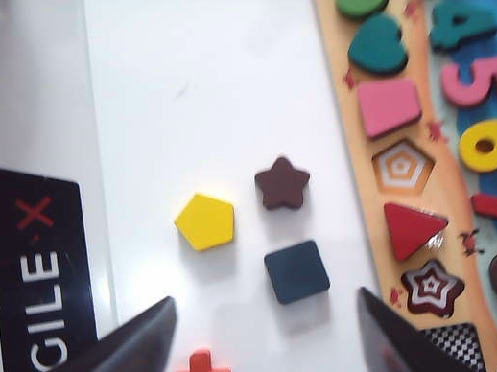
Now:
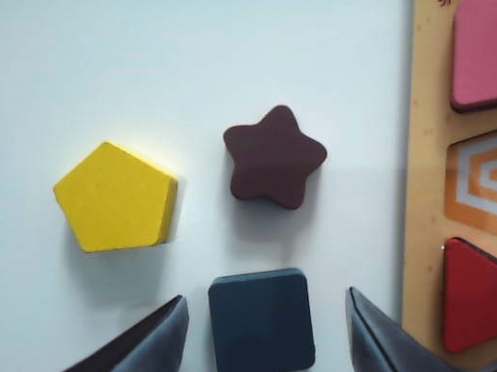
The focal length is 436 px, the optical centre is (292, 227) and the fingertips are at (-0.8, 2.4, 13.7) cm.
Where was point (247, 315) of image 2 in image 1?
[288, 267]
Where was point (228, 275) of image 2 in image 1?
[272, 252]
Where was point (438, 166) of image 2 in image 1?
[369, 168]
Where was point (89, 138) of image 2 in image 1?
[187, 193]
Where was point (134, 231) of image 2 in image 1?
[219, 235]
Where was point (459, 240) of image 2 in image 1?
[390, 203]
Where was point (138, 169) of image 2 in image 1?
[214, 204]
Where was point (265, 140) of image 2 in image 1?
[276, 176]
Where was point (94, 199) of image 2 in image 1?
[196, 222]
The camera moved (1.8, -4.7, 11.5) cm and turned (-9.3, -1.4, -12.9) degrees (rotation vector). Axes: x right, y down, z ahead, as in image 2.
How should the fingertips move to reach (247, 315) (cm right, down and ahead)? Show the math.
Same point in image 1: (288, 267)
Lens distortion: small
Corrected for the turn = (288, 267) rotated by (9.3, 1.4, 12.9) degrees = (298, 196)
Shift in y = 196 - 315 = -119 px
Pixels from centre = 196 - 227 = -31 px
Depth = (focal length × move down - pixels from centre × move ahead) / shift = (436 × (-4.7) - (-31) × 11.5) / (-119) = (-2049.2 - (-356.5)) / (-119) = -1692.7 / (-119) = 14.2 cm
Right of the camera = (x - centre x) × depth / focal length = (247 - 292) × 14.2 / 436 = -1.5 cm
Down from the camera = (y - centre y) × depth / focal length = (315 - 227) × 14.2 / 436 = 2.9 cm
Offset = (right, down, depth) - fingertips = (-1.5, 2.9, 14.2) - (-0.8, 2.4, 13.7) = (-0.7, 0.5, 0.5) cm
Between the fingers? yes
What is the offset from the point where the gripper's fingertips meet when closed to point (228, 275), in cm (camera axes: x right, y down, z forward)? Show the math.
Same point in image 1: (272, 252)
Lens distortion: small
Corrected for the turn = (272, 252) rotated by (9.3, 1.4, 12.9) degrees = (285, 178)
Shift in y = 178 - 275 = -97 px
Pixels from centre = 178 - 227 = -49 px
Depth = (focal length × move down - pixels from centre × move ahead) / shift = (436 × (-4.7) - (-49) × 11.5) / (-97) = (-2049.2 - (-563.5)) / (-97) = -1485.7 / (-97) = 15.3 cm
Right of the camera = (x - centre x) × depth / focal length = (228 - 292) × 15.3 / 436 = -2.2 cm
Down from the camera = (y - centre y) × depth / focal length = (275 - 227) × 15.3 / 436 = 1.7 cm
Offset = (right, down, depth) - fingertips = (-2.2, 1.7, 15.3) - (-0.8, 2.4, 13.7) = (-1.4, -0.7, 1.6) cm
Between the fingers? no
